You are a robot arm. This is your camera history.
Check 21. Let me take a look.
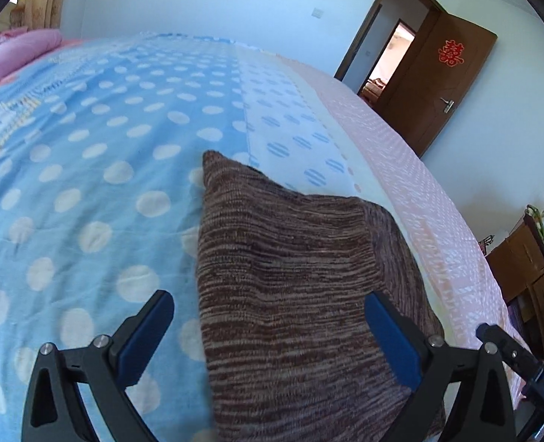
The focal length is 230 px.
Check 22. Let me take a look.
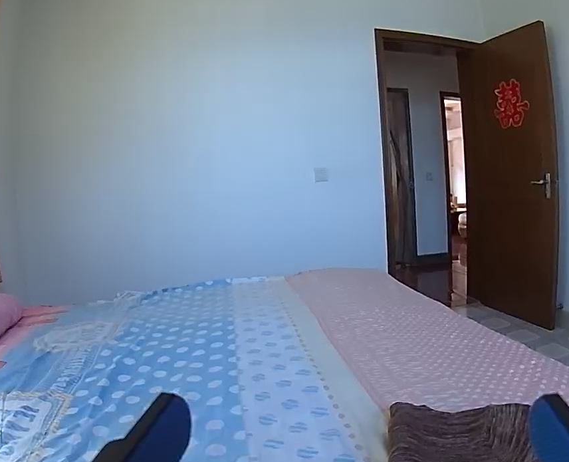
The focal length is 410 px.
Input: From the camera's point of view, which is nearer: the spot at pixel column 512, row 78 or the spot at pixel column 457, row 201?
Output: The spot at pixel column 512, row 78, it seems.
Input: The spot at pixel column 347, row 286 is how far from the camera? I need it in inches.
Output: About 57.3 inches.
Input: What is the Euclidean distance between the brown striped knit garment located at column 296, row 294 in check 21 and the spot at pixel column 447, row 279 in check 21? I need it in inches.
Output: Roughly 10.7 inches.
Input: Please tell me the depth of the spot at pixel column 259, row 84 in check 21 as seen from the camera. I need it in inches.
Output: 18.0 inches or so.
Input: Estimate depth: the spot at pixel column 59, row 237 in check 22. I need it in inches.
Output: Looks like 92.8 inches.
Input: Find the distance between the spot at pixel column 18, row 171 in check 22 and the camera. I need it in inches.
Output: It's 89.8 inches away.
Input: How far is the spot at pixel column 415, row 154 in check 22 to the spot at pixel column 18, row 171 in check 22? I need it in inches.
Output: They're about 154.8 inches apart.
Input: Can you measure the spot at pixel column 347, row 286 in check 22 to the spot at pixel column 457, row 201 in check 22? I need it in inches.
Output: Close to 152.7 inches.
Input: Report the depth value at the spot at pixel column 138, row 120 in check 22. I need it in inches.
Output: Estimated at 94.8 inches.
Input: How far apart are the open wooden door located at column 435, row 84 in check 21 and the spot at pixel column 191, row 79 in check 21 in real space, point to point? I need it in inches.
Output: It's about 96.8 inches.
